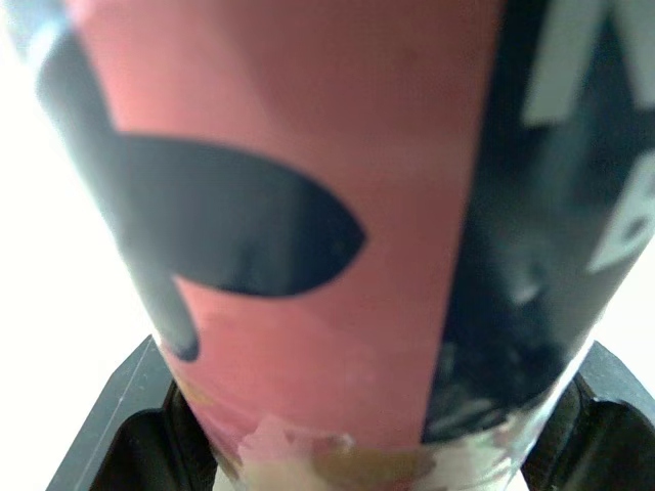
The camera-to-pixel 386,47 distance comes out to 2.8 centimetres.
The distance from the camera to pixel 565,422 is 6.2 centimetres.
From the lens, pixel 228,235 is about 3.8 centimetres away.
